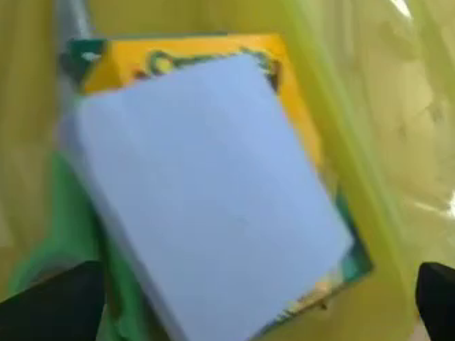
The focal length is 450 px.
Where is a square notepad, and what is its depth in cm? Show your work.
Position in the image: (180, 144)
Endpoints: (145, 81), (277, 315)
Apparent span = sqrt((277 - 145)**2 + (315 - 81)**2) = 269 px
Actual span ~ 7.7 cm
Depth = focal length * actual span / apparent span = 450 * 7.7 / 269 = 12.9 cm
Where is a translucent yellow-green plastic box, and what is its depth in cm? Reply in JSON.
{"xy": [399, 48], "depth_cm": 24.6}
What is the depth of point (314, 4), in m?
0.227
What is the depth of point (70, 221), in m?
0.140
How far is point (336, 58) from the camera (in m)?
0.225
